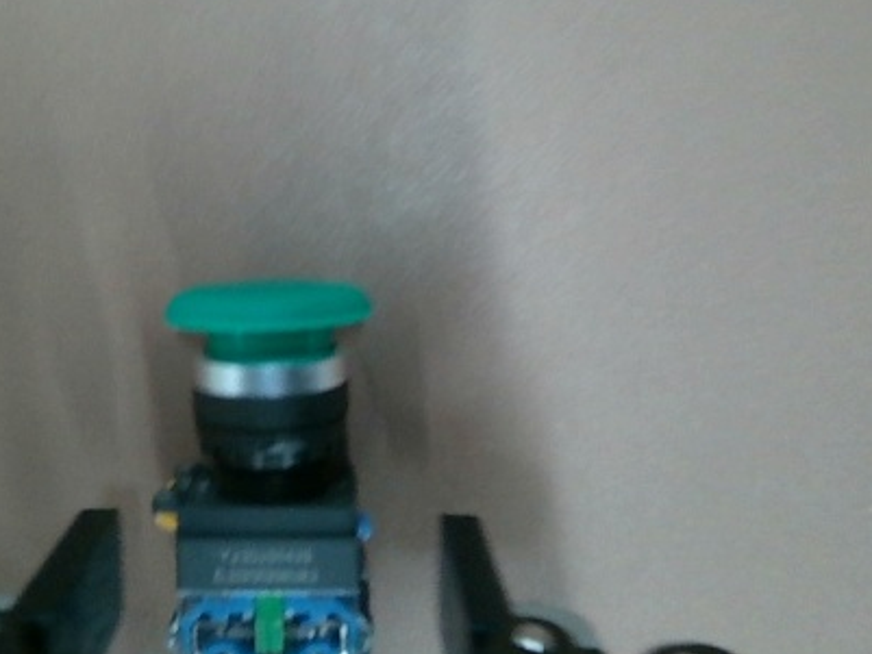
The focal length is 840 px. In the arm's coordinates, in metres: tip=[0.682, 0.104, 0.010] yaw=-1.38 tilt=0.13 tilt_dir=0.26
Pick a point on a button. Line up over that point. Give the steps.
Button: pixel (266, 544)
Going straight down, the gripper lands at: (284, 557)
Offset right in the picture ≈ -0.002 m
Offset up in the picture ≈ 0.007 m
Picture right, in the arm's axes = (cos(yaw), sin(yaw)) = (cos(-1.38), sin(-1.38)) = (0.190, -0.982)
Picture up, in the arm's axes = (-sin(yaw), cos(yaw)) = (0.982, 0.190)
Move = offset right · picture right + offset up · picture up = -0.002 · (0.190, -0.982) + 0.007 · (0.982, 0.190) = (0.006, 0.003) m
New position = tip + move = (0.682, 0.104) + (0.006, 0.003) = (0.688, 0.107) m
Length of the move = √(0.006² + 0.003²) = 0.007 m
Lined up before moving (within 0.02 m)? 0.007 < 0.02, so yes
